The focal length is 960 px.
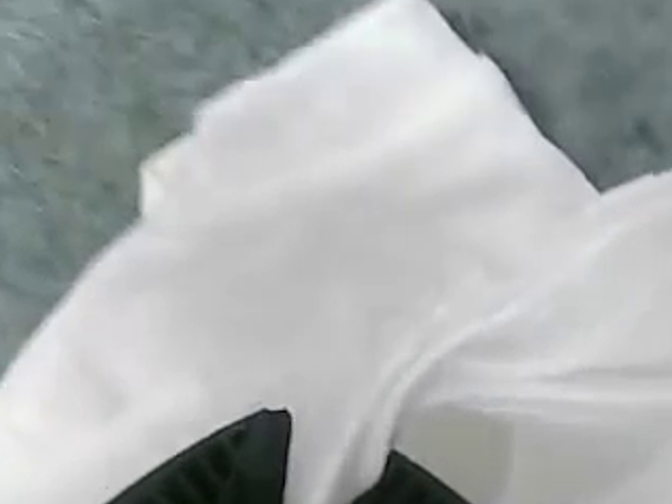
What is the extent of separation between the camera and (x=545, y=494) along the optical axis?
0.478 ft

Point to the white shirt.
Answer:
[517, 283]

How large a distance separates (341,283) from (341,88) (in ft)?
0.117

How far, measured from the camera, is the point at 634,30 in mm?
197

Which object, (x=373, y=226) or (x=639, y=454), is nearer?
(x=639, y=454)

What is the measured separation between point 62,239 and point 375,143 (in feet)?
0.218

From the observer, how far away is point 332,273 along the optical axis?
0.576ft

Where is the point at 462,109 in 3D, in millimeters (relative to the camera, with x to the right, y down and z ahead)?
(23, -26, 175)

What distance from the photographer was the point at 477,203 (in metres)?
0.173

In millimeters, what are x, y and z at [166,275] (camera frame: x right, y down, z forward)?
(-31, 4, 180)

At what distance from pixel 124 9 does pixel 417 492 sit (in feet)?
0.400

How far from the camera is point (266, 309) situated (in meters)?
0.177

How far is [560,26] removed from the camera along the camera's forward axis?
0.645ft

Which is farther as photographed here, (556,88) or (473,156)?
(556,88)

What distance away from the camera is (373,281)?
175 millimetres

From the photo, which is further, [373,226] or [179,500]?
[373,226]

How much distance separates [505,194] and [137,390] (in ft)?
0.250

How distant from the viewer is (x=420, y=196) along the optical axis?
0.567 ft
